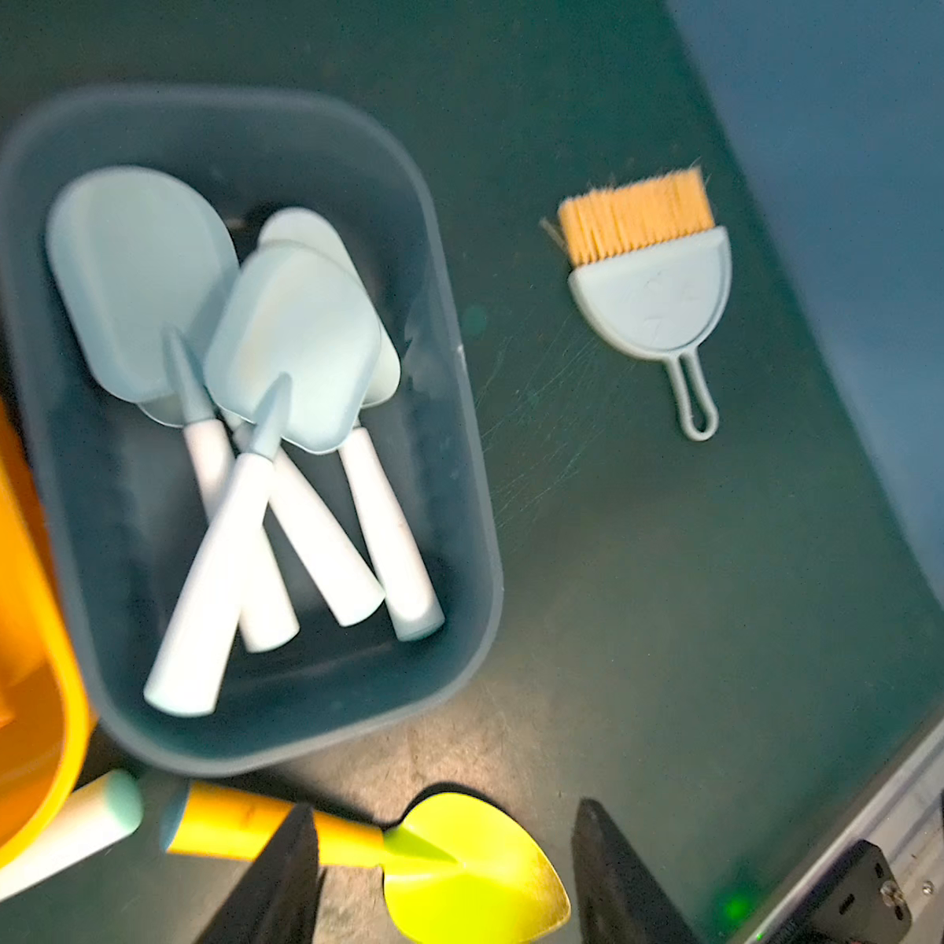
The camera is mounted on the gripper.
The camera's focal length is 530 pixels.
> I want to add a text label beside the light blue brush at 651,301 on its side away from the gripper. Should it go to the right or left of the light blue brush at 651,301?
right
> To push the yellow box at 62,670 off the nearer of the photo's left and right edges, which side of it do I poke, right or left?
right
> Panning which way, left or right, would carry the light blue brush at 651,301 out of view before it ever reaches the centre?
left
